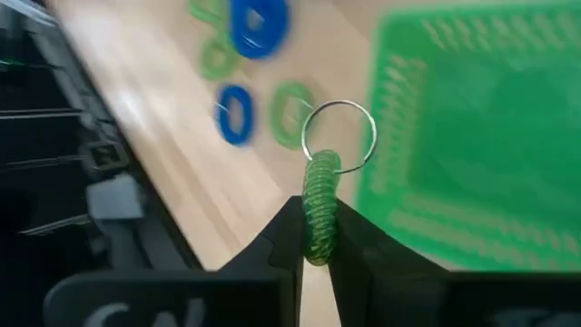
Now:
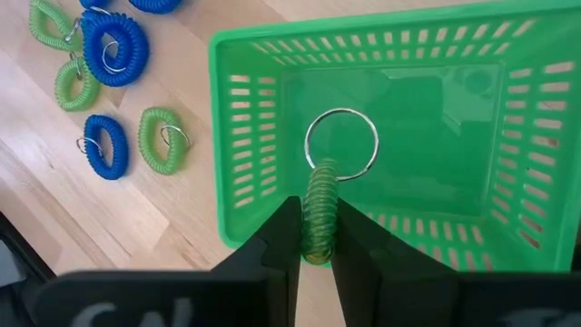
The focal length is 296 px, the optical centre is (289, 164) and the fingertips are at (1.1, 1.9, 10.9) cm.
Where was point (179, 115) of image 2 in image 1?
[310, 92]
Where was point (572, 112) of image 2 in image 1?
out of view
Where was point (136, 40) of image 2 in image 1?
[279, 16]
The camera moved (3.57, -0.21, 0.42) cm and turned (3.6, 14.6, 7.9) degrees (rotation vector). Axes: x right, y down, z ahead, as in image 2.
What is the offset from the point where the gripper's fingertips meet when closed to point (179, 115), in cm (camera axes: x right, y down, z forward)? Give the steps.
In image 1: (310, 92)
Lens distortion: small
Corrected for the turn = (310, 92) rotated by (-3.6, -14.6, -7.9) degrees = (225, 113)
Shift in x = 225 − 179 = 46 px
Pixels from centre = 225 − 289 = -64 px
Depth = (focal length × move right − pixels from centre × move ahead) / shift = (296 × 3.57 − (-64) × 0.42) / 46 = (1056.72 − (-26.88)) / 46 = 1083.6 / 46 = 23.6 cm
Right of the camera = (x − centre x) × depth / focal length = (179 − 289) × 23.6 / 296 = -8.8 cm
Down from the camera = (y − centre y) × depth / focal length = (115 − 164) × 23.6 / 296 = -3.9 cm
From the fingertips = (right, down, depth) − fingertips = (-8.8, -3.9, 23.6) − (1.1, 1.9, 10.9) = (-9.9, -5.8, 12.7) cm
Would the fingertips close on that exact spot? no
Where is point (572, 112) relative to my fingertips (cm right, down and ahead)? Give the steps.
In image 1: out of view, so can't triangulate
Estimated depth ≈ 10.2 cm
Right of the camera = (x − centre x) × depth / focal length = (572 − 289) × 10.2 / 296 = 9.8 cm
Down from the camera = (y − centre y) × depth / focal length = (112 − 164) × 10.2 / 296 = -1.8 cm
From the fingertips = (right, down, depth) − fingertips = (9.8, -1.8, 10.2) − (1.1, 1.9, 10.9) = (8.7, -3.7, -0.7) cm
Would the fingertips close on that exact spot? no
